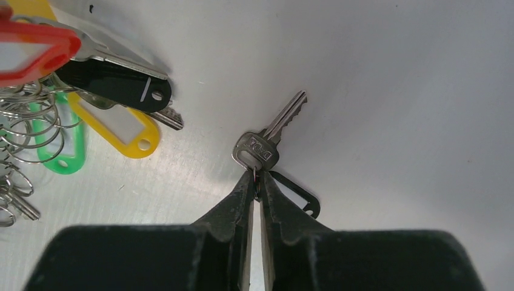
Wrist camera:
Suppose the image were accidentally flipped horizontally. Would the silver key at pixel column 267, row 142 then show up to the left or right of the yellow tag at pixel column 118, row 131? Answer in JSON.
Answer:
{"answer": "left"}
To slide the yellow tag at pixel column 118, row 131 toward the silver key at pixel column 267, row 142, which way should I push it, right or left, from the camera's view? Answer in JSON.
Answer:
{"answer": "right"}
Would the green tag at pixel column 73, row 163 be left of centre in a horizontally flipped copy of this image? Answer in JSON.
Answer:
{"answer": "no"}
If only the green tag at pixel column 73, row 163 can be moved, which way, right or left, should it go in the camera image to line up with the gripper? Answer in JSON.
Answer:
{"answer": "right"}
